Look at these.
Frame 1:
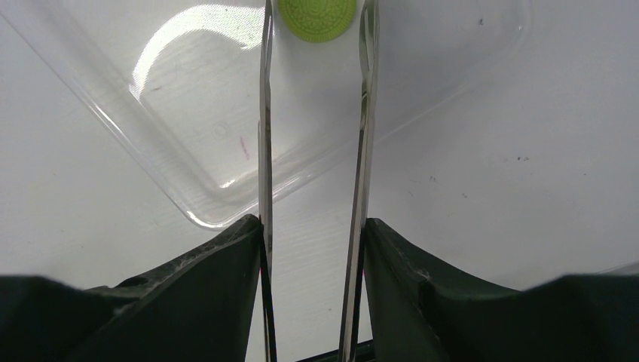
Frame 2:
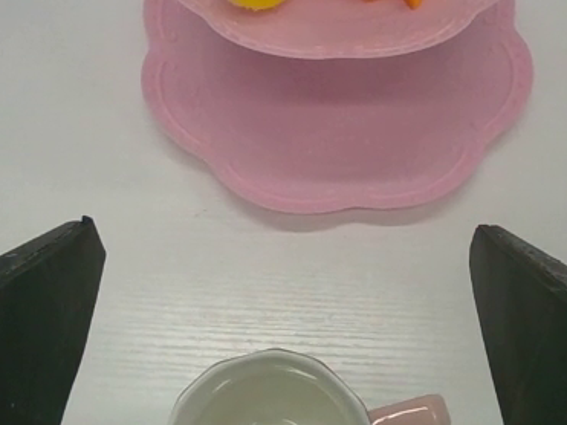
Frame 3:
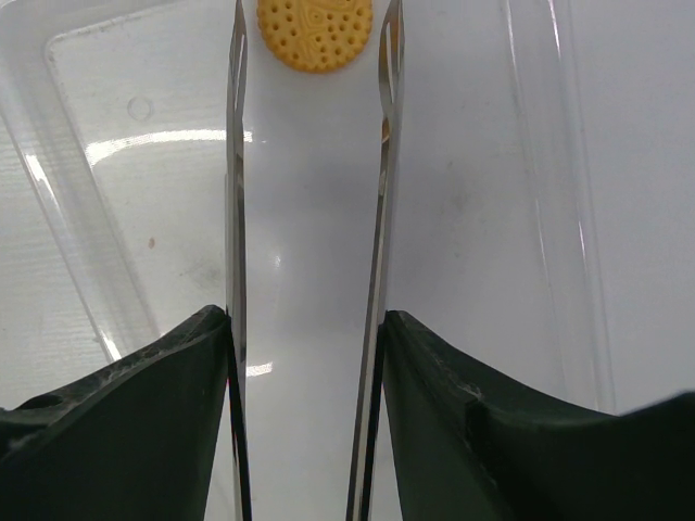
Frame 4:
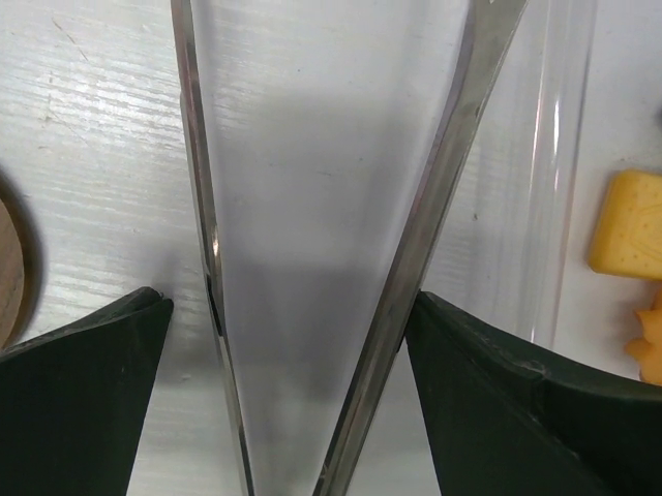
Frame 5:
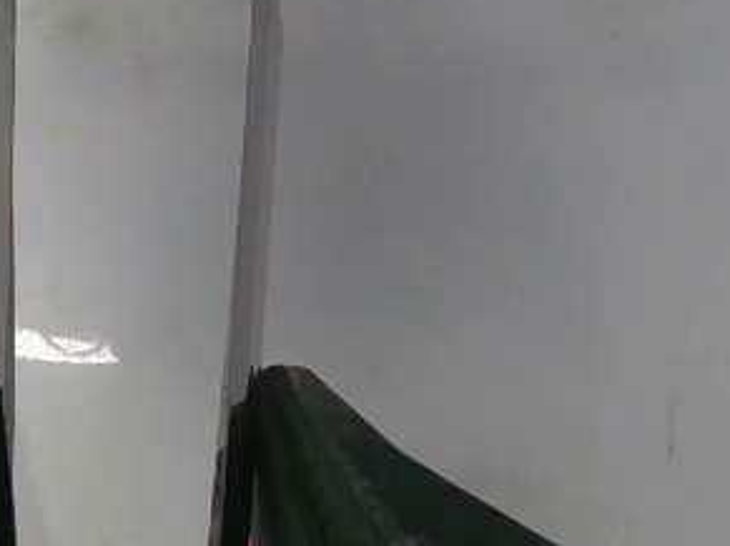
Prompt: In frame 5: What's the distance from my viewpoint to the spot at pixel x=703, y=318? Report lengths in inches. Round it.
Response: 12

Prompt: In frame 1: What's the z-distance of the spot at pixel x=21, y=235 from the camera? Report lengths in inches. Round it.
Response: 10

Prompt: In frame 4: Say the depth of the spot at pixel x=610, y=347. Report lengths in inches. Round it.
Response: 7

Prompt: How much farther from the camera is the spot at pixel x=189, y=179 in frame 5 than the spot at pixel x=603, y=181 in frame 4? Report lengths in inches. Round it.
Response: 4

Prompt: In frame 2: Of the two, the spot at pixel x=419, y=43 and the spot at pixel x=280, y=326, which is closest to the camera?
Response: spot at pixel x=419, y=43

